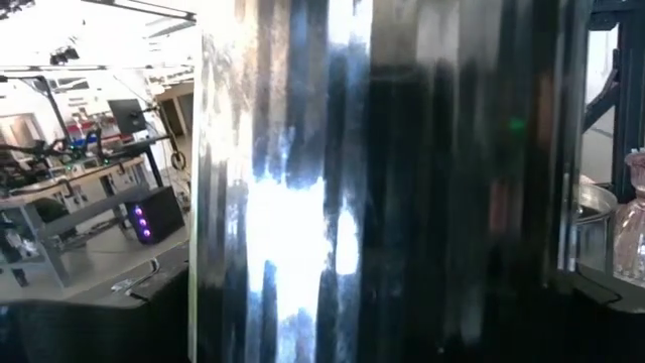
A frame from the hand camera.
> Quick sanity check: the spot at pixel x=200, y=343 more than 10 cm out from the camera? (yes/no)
No
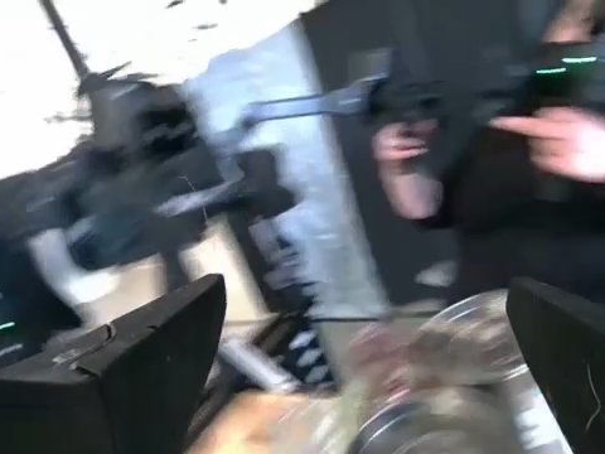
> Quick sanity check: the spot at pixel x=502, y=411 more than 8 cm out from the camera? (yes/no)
Yes
